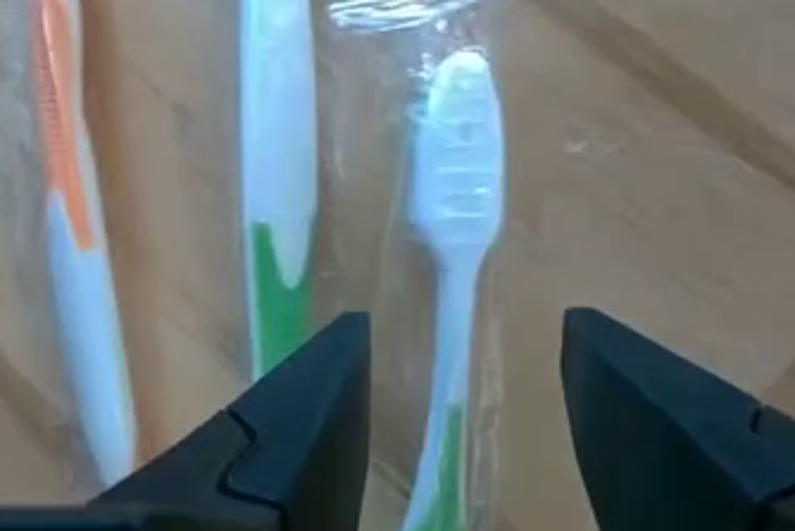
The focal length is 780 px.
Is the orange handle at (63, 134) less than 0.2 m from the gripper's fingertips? Yes.
